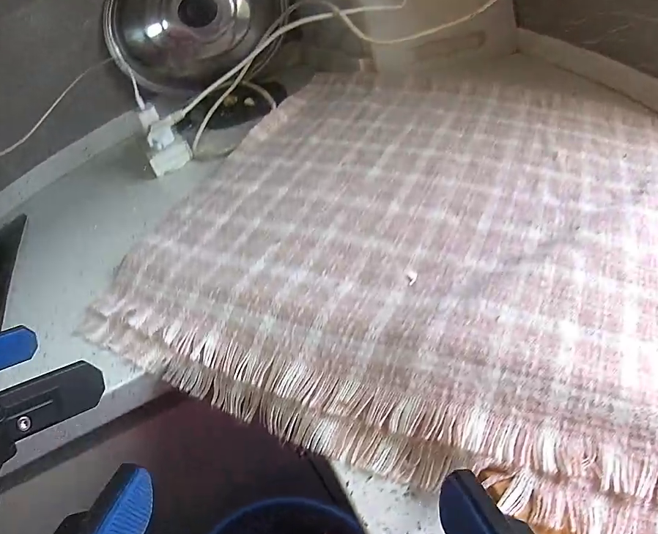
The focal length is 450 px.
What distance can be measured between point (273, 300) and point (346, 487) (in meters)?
0.15

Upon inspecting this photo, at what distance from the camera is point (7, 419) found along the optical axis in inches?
4.22

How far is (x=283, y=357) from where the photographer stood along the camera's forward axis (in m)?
0.29

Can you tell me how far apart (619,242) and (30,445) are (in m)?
0.50

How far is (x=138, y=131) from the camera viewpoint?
73.7cm

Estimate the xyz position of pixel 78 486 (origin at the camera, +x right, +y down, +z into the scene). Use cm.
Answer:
(-26.0, 22.0, 37.6)

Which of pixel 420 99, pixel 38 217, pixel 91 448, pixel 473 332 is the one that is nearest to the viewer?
pixel 473 332

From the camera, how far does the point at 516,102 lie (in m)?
0.50

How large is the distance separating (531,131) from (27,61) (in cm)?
75.1

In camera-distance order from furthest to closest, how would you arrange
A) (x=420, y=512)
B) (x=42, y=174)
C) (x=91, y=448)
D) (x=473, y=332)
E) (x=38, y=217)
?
(x=42, y=174)
(x=38, y=217)
(x=91, y=448)
(x=473, y=332)
(x=420, y=512)

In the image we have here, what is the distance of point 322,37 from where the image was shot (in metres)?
0.69

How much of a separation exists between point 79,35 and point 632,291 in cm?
81.1

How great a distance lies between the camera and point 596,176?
0.37 m

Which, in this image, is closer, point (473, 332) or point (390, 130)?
point (473, 332)

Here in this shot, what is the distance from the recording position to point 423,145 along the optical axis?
0.45 meters

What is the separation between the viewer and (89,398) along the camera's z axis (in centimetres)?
14.1

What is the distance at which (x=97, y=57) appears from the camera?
63.9 centimetres

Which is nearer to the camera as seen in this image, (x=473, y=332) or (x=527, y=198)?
(x=473, y=332)

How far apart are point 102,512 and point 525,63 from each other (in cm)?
75.9

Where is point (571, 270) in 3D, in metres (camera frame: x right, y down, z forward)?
(0.165, -0.004, 0.277)

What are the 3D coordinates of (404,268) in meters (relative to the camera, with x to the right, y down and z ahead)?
(0.055, 0.000, 0.326)

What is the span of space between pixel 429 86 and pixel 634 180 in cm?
29.9

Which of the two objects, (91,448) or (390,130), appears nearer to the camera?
(91,448)
